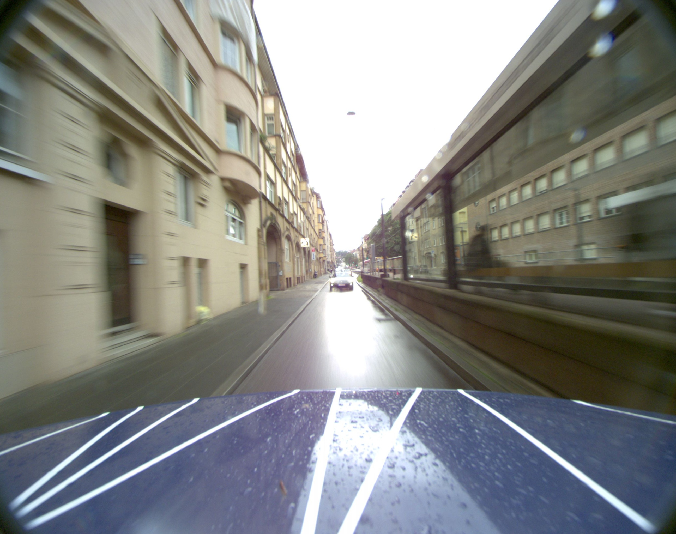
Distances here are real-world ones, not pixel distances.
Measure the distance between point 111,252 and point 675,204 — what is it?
25.6 feet

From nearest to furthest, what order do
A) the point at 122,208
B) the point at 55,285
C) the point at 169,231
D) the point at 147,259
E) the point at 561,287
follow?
the point at 561,287 < the point at 55,285 < the point at 122,208 < the point at 147,259 < the point at 169,231

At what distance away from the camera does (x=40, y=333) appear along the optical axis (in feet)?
10.6

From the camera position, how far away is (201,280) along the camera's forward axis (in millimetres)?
7638

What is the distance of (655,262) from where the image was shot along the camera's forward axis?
1.72 m

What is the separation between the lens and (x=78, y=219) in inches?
148

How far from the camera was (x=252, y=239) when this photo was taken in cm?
1165

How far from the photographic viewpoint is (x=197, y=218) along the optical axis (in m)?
7.28

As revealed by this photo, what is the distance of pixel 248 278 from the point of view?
36.2 ft

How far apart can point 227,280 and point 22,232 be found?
5789 millimetres

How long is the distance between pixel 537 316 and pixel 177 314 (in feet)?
23.4

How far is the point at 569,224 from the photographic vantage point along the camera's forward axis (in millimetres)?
19235

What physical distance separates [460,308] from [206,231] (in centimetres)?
765

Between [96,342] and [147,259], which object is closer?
[96,342]

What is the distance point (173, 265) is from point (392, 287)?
705cm

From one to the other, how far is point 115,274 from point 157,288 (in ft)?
2.55

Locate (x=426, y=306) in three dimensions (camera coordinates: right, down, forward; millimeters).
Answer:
(2041, 862, 5539)

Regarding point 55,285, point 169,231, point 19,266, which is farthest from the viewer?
point 169,231

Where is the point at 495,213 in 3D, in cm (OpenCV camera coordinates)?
(1855, -667, 2822)

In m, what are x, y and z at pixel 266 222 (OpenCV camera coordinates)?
(-4.17, -2.72, 13.65)

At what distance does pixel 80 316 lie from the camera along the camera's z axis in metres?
3.70

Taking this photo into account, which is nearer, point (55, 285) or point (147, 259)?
point (55, 285)

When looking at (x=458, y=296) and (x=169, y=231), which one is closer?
(x=458, y=296)
